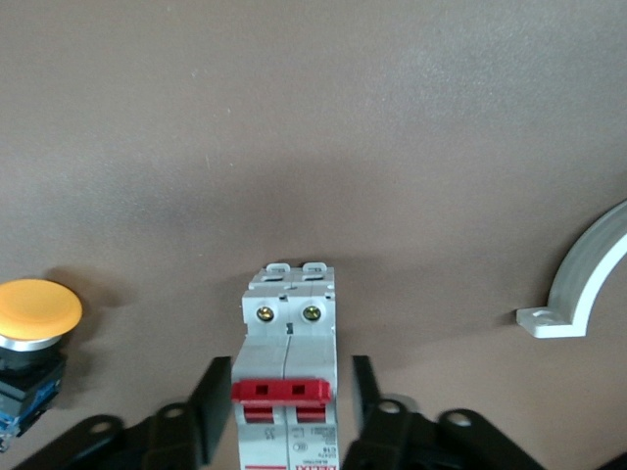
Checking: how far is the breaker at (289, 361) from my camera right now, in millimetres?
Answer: It's about 130 millimetres away.
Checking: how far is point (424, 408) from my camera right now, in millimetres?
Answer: It's about 200 millimetres away.
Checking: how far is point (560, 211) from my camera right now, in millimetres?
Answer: It's about 173 millimetres away.
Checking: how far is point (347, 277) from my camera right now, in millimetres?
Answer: It's about 184 millimetres away.
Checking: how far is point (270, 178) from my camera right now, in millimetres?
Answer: It's about 173 millimetres away.
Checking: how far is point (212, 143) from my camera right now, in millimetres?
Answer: It's about 170 millimetres away.
